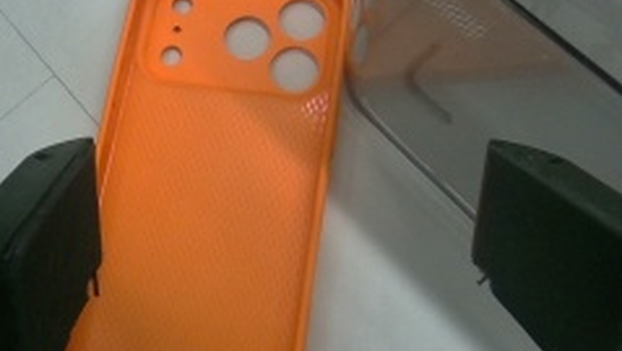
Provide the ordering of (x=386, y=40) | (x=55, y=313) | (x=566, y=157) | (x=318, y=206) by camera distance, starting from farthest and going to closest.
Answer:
(x=318, y=206) > (x=386, y=40) > (x=566, y=157) > (x=55, y=313)

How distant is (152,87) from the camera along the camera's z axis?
19.0cm

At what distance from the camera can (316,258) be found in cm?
17.7

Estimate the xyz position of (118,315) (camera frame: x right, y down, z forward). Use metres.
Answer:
(-0.061, 0.044, 0.173)

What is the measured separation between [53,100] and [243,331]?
0.343 feet

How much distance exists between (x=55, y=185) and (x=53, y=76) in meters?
0.14

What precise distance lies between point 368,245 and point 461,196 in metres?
0.03

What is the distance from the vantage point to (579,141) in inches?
3.83

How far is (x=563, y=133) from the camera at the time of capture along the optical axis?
0.10 metres

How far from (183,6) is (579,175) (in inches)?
6.06

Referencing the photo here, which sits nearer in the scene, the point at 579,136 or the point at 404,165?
the point at 579,136

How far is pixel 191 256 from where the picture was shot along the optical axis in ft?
0.58

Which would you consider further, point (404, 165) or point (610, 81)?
point (404, 165)

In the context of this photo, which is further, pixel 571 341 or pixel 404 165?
pixel 404 165

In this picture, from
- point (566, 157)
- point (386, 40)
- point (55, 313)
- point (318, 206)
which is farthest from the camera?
point (318, 206)

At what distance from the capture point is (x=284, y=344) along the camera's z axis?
173 mm

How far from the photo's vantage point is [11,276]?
6.1cm

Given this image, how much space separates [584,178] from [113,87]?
14.4 centimetres

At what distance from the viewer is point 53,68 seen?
7.66 inches

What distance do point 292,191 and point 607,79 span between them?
0.11 metres

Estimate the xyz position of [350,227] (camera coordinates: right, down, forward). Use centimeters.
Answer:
(1.2, 1.6, 18.4)

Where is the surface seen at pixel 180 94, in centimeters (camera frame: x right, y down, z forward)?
(-4.5, -2.8, 19.0)

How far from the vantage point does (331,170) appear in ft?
0.62
